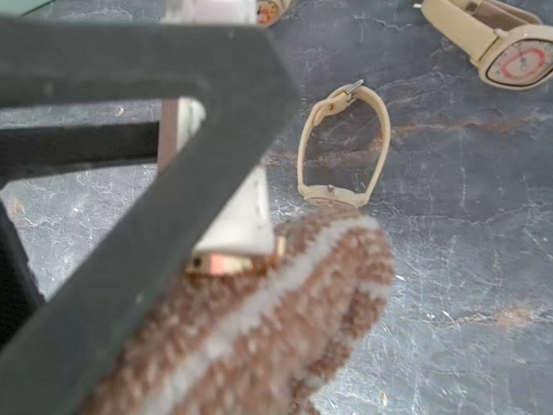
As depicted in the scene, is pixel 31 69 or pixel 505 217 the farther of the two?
pixel 505 217

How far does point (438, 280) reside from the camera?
25.4 cm

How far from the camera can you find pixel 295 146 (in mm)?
272

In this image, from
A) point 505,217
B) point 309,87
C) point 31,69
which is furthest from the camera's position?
point 309,87

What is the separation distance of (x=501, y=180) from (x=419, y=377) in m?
0.116

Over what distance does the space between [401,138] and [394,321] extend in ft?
0.349

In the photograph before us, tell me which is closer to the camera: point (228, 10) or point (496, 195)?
point (228, 10)

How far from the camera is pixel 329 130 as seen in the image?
0.886 feet

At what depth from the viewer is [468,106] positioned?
0.261 m

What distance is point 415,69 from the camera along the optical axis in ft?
0.875

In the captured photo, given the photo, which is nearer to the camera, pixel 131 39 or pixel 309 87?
pixel 131 39

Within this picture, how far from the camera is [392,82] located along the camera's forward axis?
0.268m

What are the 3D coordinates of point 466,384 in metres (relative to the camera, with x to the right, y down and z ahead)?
(0.100, 0.092, 0.248)

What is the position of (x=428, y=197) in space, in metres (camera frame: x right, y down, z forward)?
(0.087, -0.006, 0.259)

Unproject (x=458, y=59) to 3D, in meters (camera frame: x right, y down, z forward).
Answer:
(0.106, -0.086, 0.264)

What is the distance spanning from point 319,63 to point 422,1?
6.9cm

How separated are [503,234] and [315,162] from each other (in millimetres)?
108

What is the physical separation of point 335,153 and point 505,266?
0.108m

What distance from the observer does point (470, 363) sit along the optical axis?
249 mm

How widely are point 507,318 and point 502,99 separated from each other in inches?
4.60

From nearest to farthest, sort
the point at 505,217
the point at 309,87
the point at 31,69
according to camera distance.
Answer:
the point at 31,69 → the point at 505,217 → the point at 309,87

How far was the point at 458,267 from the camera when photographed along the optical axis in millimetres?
254

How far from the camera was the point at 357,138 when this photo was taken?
267 mm
